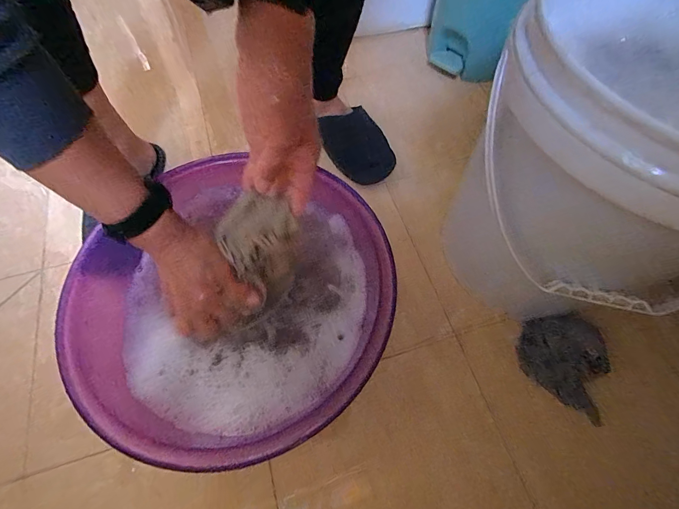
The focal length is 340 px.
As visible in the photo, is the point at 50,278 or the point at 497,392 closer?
the point at 497,392

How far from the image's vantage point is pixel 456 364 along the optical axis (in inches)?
19.01

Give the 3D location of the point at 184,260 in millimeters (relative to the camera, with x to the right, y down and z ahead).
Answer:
(-165, 7, 361)

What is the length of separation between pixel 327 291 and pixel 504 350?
0.270 metres

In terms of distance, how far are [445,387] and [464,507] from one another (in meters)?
0.134

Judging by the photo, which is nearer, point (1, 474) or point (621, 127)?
point (621, 127)

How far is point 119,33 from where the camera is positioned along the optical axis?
4.068 ft

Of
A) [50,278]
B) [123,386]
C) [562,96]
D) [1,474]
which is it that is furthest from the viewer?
[50,278]

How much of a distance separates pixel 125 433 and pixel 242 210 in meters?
0.245

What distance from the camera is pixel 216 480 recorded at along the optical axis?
1.376 feet

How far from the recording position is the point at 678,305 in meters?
0.320

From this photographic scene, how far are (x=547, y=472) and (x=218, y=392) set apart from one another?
42.0 centimetres

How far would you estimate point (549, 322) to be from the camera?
0.477m

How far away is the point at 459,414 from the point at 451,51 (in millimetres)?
711

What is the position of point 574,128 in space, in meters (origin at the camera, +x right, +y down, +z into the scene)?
(0.170, -0.091, 0.245)

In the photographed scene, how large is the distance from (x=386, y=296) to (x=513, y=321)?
23.8cm

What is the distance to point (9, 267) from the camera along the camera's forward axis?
546 millimetres

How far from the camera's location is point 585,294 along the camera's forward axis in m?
0.350

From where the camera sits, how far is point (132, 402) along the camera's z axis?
1.227ft

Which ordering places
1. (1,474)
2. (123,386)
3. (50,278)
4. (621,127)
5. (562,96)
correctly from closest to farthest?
(621,127) → (562,96) → (123,386) → (1,474) → (50,278)

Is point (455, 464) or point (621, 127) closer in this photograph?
point (621, 127)

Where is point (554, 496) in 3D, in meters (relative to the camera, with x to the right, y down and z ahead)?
(0.263, 0.296, 0.412)

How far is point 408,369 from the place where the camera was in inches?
18.87
